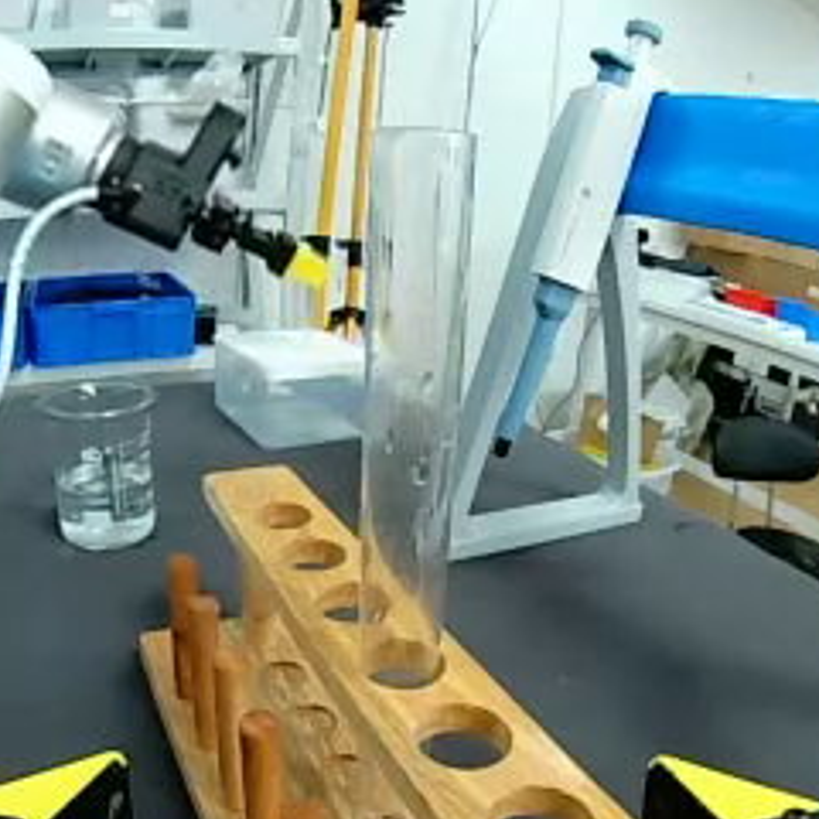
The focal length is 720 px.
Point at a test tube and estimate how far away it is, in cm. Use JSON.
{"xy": [421, 162], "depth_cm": 13.0}
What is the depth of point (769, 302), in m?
1.892
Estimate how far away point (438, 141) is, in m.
0.127
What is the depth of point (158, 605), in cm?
34.7
